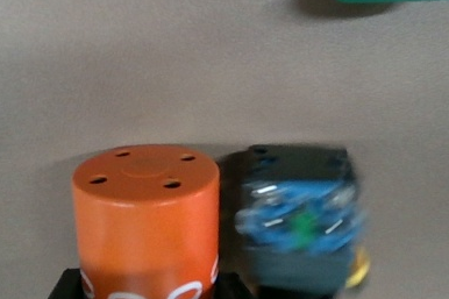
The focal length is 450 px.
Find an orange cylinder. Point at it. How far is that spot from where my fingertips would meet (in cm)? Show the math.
Where the fingertips would meet: at (154, 291), depth: about 16.4 cm
Orange cylinder: at (144, 198), depth: about 12.2 cm
Ahead = object depth - fingertip depth = 12.2 - 16.4 = -4.2 cm
Right of the fingertips: about 0.0 cm
Down from the fingertips: about -4.1 cm
Distance = sqrt(ahead^2 + right^2 + down^2) = sqrt((-4.2)^2 + 0.0^2 + (-4.1)^2) = 5.9 cm
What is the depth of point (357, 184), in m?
0.167
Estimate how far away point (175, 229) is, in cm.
12.4
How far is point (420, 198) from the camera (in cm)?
17.1
